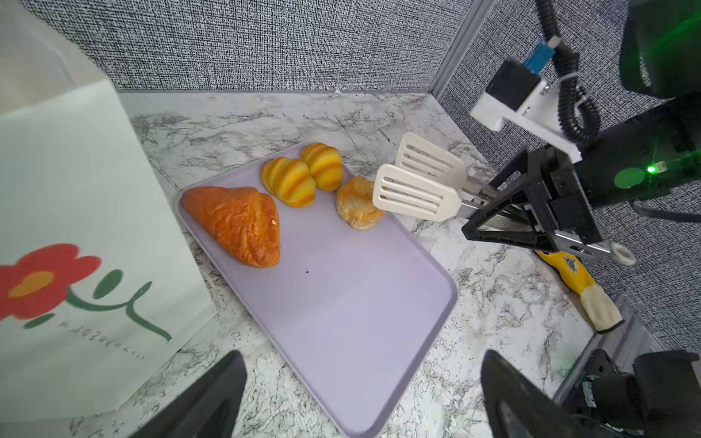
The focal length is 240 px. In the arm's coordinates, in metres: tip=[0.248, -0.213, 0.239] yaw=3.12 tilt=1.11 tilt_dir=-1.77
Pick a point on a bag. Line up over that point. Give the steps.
Bag: at (106, 302)
Spot straight below the gripper: (288, 395)
Gap right in the picture ≈ -0.127 m
Gap up in the picture ≈ 0.036 m
Picture right, in the arm's axes = (cos(yaw), sin(yaw)) = (cos(3.12), sin(3.12)) = (-1.000, 0.022)
Picture up, in the arm's axes = (-sin(yaw), cos(yaw)) = (-0.022, -1.000)
Move = gap right × picture right + gap up × picture up = -0.127 × (-1.000, 0.022) + 0.036 × (-0.022, -1.000) = (0.126, -0.039) m
Goal = tip + move = (0.248, -0.213) + (0.126, -0.039) = (0.374, -0.252) m
Distance to move = √(0.126² + (-0.039)²) = 0.132 m
Lined up before the move (within 0.02 m)? 0.132 ≥ 0.02, so no
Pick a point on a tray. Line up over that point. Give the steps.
Tray: at (351, 306)
Spot straight below the gripper: (288, 395)
Gap right in the picture ≈ 0.071 m
Gap up in the picture ≈ 0.098 m
Picture right, in the arm's axes = (cos(yaw), sin(yaw)) = (cos(3.12), sin(3.12)) = (-1.000, 0.022)
Picture up, in the arm's axes = (-sin(yaw), cos(yaw)) = (-0.022, -1.000)
Move = gap right × picture right + gap up × picture up = 0.071 × (-1.000, 0.022) + 0.098 × (-0.022, -1.000) = (-0.073, -0.096) m
Goal = tip + move = (0.248, -0.213) + (-0.073, -0.096) = (0.175, -0.309) m
Distance to move = √((-0.073)² + (-0.096)²) = 0.121 m
Lined up before the move (within 0.02 m)? 0.121 ≥ 0.02, so no
